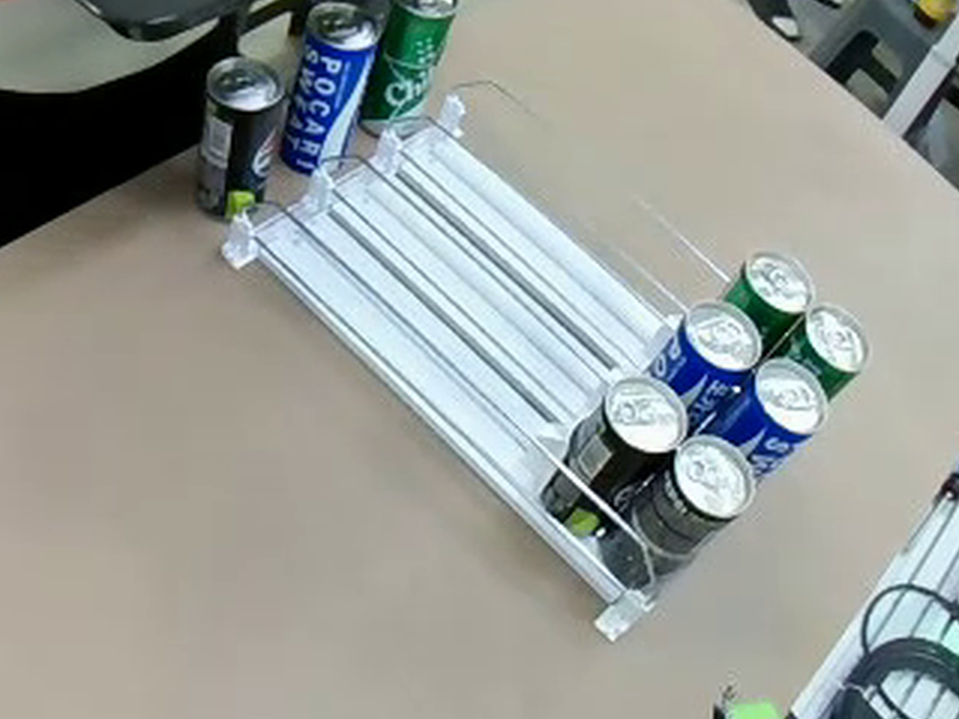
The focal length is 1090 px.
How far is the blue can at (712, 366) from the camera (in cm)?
66.4
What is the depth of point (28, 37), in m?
0.839
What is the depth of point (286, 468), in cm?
68.5
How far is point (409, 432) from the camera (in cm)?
71.6
